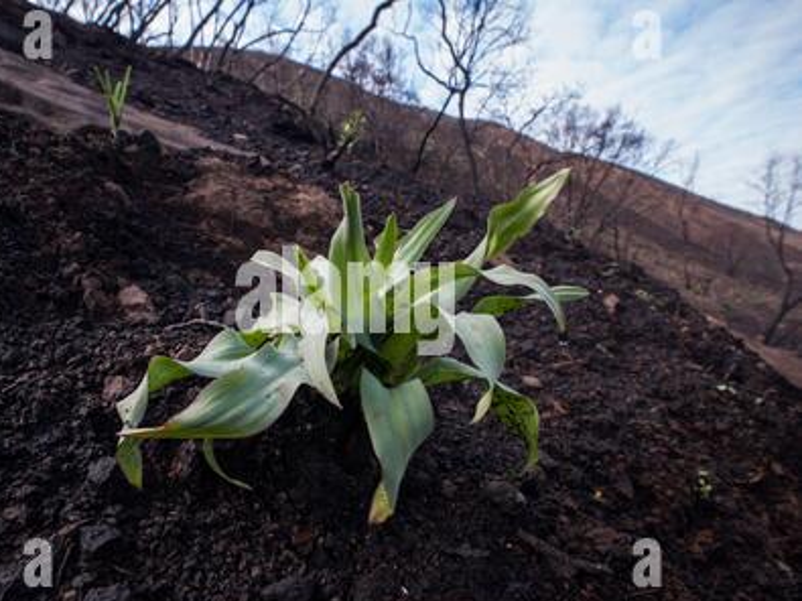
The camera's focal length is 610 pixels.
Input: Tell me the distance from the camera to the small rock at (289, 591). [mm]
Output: ~491 mm
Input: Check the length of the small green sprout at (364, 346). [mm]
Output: ~431 mm
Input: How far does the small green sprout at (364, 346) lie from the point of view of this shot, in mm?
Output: ~540 mm
